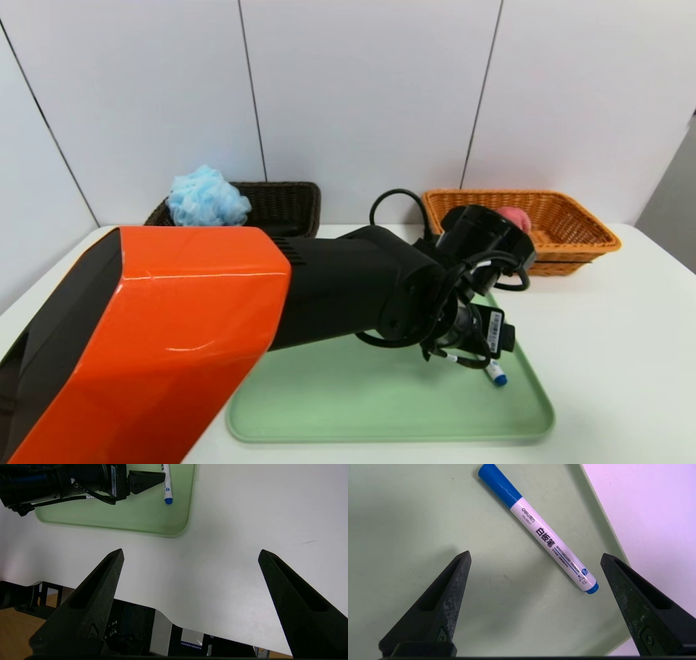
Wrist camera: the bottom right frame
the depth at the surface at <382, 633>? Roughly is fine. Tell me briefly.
Measured from the camera, the surface at <382, 633> is 14 cm away.
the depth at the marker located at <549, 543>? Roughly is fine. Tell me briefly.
Measured from the camera, the marker located at <549, 543> is 15 cm away.
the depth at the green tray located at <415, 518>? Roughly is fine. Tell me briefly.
Measured from the camera, the green tray located at <415, 518> is 14 cm away.
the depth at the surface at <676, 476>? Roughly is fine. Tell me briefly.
Measured from the camera, the surface at <676, 476> is 20 cm away.
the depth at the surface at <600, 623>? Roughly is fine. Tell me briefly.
Measured from the camera, the surface at <600, 623> is 18 cm away.
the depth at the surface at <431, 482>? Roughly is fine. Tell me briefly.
Measured from the camera, the surface at <431, 482> is 14 cm away.
